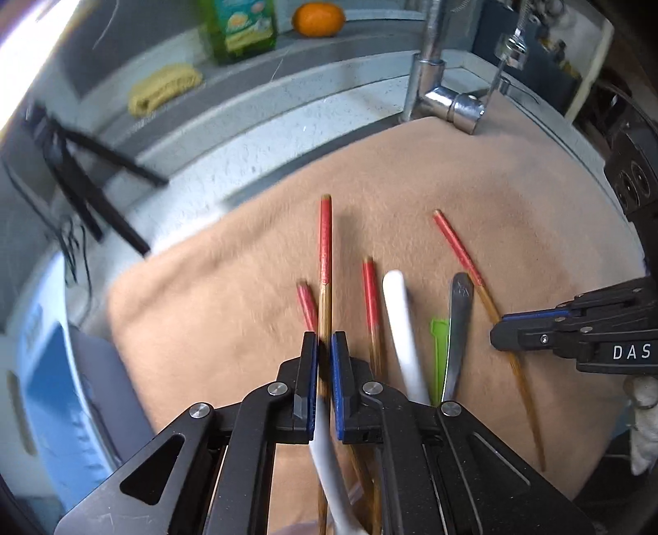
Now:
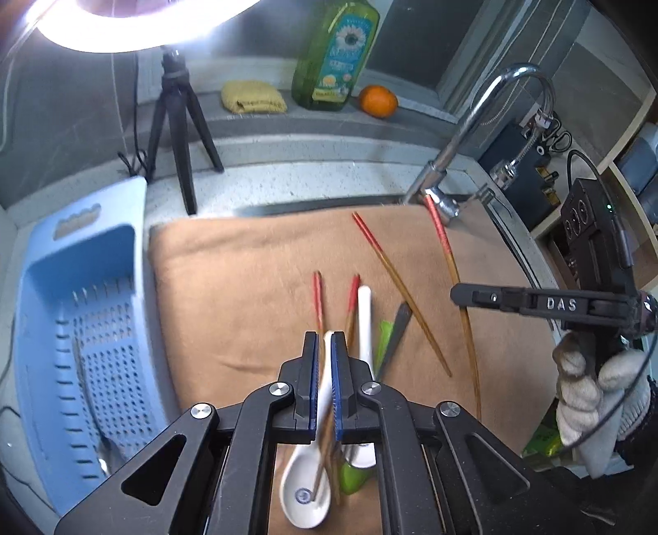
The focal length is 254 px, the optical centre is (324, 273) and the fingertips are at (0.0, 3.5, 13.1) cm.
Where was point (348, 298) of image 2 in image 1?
[364, 302]
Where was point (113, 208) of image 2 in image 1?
[48, 306]
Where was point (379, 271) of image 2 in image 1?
[404, 236]
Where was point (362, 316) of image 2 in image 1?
[393, 322]
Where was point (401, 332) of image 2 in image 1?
[466, 324]
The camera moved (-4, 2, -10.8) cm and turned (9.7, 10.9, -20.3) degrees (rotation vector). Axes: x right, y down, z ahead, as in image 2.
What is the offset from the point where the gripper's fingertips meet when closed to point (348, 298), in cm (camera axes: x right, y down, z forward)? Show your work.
Match in image 1: (364, 302)
Lens distortion: small
Without the rotation = (364, 302) rotated by (-9.7, -10.9, 20.3) degrees = (296, 350)
Disparity in x = 296 - 348 = -52 px
Pixels from centre = 296 - 324 = -28 px
Depth = (focal length · move right - pixels from centre · move ahead) / disparity = (254 · (-4) - (-28) · (-10.8)) / (-52) = (-1016 - 302.4) / (-52) = -1318.4 / (-52) = 25.4 cm
Right of the camera = (x - centre x) · depth / focal length = (348 - 324) · 25.4 / 254 = 2.4 cm
Down from the camera = (y - centre y) · depth / focal length = (298 - 273) · 25.4 / 254 = 2.5 cm
Offset = (right, down, depth) - fingertips = (2.4, 2.5, 25.4) - (0.0, 3.5, 13.1) = (2.4, -1.0, 12.3) cm
Between the fingers? no
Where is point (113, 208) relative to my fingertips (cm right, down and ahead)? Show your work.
Match in image 1: (48, 306)
Lens distortion: too large to triangulate
Depth by eye ≈ 17.5 cm
Right of the camera ≈ -20.3 cm
Down from the camera ≈ -6.3 cm
Offset = (right, down, depth) - fingertips = (-20.3, -6.3, 17.5) - (0.0, 3.5, 13.1) = (-20.3, -9.8, 4.4) cm
Between the fingers? no
